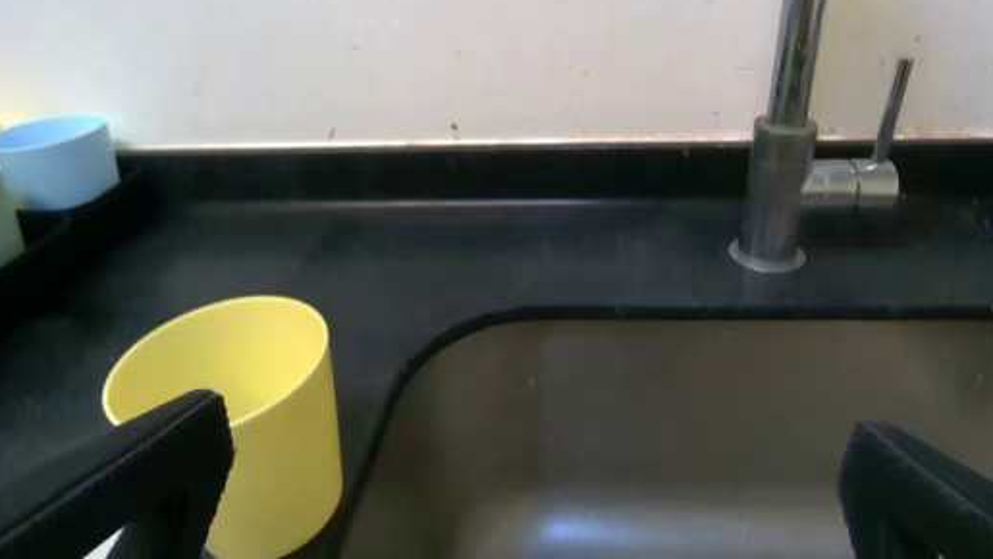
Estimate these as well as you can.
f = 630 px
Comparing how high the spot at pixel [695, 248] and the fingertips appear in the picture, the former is higher.
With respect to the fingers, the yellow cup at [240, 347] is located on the left.
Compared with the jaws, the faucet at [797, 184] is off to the right.
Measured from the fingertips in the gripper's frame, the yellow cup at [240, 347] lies 12.8 cm left, 9.9 cm down and 13.7 cm forward.
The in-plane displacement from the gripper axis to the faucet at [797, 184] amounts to 15.4 cm right and 8.7 cm down.
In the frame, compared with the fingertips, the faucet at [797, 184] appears higher.
